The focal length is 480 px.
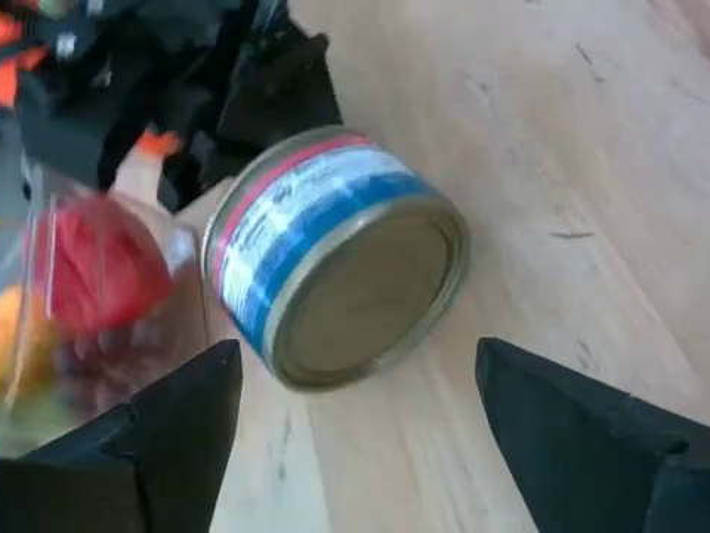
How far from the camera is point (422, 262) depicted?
0.156 m

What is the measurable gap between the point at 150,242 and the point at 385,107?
161 millimetres

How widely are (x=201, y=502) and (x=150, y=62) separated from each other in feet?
0.557

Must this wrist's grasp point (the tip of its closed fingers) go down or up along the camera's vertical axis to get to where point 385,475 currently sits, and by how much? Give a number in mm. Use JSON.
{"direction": "down", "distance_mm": 59}

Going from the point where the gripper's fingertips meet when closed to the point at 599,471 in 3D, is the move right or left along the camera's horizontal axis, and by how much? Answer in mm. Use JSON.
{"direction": "right", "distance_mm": 34}

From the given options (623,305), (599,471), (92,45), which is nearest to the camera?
(599,471)

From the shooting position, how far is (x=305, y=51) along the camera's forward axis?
211mm

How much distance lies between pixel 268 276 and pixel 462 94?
0.127 meters

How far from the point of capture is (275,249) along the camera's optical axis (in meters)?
0.133

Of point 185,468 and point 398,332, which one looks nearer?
point 185,468

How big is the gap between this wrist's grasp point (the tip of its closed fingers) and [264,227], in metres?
0.050

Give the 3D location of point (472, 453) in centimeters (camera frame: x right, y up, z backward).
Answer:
(3.9, -6.2, -16.2)

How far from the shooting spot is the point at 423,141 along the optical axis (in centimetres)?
21.5

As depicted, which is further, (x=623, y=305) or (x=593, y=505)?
(x=623, y=305)

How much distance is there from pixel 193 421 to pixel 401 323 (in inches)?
4.23

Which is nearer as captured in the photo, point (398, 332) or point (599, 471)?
point (599, 471)

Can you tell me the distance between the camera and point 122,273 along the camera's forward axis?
0.256 meters

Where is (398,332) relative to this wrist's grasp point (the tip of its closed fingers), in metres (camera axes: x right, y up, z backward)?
(0.015, -0.004, -0.065)

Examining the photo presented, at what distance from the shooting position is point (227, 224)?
0.477ft

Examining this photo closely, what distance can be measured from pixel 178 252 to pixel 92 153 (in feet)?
0.497

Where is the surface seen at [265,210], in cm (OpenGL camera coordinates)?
(-2.6, 1.6, -13.8)

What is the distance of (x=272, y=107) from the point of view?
8.29 inches

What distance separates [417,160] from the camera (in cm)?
21.4

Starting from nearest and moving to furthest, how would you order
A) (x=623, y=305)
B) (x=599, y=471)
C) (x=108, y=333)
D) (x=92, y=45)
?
(x=599, y=471) → (x=623, y=305) → (x=92, y=45) → (x=108, y=333)

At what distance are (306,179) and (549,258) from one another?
3.36 inches

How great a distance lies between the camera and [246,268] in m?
0.138

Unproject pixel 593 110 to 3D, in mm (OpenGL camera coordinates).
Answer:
(80, 53, -169)
